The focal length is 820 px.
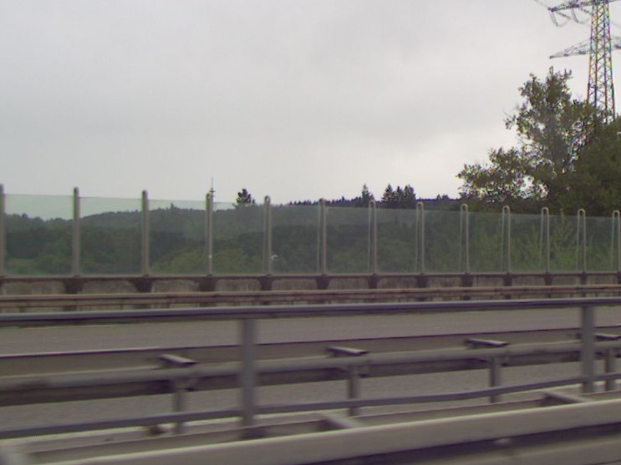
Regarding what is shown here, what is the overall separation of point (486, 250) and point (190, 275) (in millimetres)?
15908

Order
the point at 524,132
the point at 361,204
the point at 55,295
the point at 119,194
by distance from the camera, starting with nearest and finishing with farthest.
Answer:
the point at 55,295
the point at 119,194
the point at 361,204
the point at 524,132

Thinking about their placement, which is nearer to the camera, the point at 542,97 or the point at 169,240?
the point at 169,240

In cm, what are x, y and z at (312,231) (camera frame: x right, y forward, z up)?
(7, 2772, 3)

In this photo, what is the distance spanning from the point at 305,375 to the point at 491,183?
62615 millimetres

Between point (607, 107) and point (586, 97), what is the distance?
20.5ft

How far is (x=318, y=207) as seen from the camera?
2791 centimetres

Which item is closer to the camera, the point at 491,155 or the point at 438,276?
the point at 438,276

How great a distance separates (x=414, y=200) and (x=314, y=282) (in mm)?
5041

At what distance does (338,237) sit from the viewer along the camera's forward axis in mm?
28157

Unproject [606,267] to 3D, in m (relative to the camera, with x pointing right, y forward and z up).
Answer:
(12.39, 33.67, -1.43)

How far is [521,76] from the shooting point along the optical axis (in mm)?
64740

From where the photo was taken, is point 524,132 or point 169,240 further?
point 524,132

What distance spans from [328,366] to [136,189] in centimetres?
1988

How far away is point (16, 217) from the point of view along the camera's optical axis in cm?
2355

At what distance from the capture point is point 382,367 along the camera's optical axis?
661 centimetres

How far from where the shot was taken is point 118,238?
24.9m

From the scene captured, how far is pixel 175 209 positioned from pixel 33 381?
20.7m

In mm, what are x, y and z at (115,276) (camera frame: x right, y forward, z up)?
(-5685, 24663, -1262)

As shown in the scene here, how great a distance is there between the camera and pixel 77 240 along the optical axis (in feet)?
80.1

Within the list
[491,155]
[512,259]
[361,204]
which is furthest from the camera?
[491,155]

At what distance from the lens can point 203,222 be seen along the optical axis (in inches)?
1021

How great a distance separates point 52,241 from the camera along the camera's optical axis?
23966 mm
